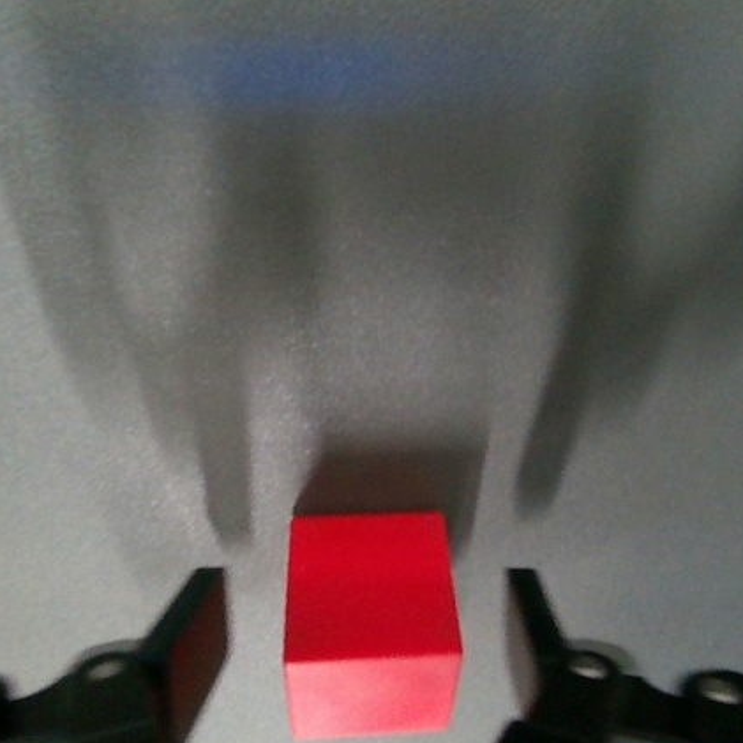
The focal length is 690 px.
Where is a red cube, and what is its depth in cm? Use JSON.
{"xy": [371, 623], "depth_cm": 13.2}
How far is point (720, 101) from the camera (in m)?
0.109
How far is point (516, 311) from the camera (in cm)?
12.8
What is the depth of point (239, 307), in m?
0.124
